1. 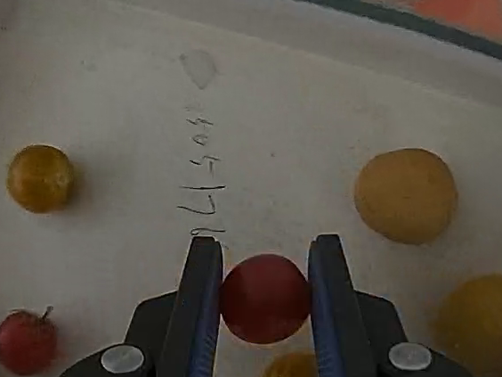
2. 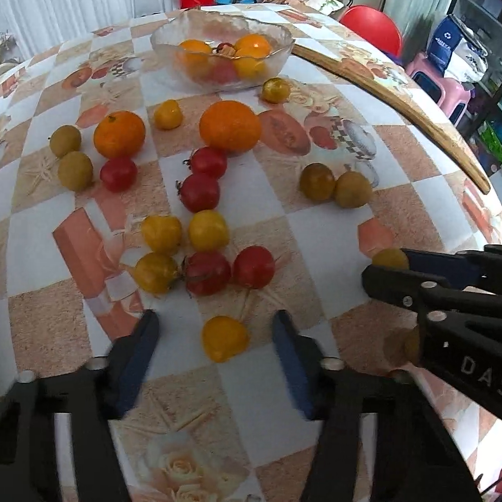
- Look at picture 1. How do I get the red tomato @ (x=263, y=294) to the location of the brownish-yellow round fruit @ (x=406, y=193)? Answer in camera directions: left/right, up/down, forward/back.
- Right 34 millimeters; up 18 millimeters; forward 16 millimeters.
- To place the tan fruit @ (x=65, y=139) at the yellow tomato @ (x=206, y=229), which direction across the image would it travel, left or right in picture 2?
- Right.
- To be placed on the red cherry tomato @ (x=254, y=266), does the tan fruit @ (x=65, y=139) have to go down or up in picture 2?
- Down.
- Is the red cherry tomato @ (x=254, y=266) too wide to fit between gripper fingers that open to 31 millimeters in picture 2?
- No.
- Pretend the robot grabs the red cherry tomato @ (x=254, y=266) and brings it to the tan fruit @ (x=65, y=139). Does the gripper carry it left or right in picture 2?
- Left.
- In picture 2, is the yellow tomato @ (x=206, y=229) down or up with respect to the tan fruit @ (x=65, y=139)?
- Down.
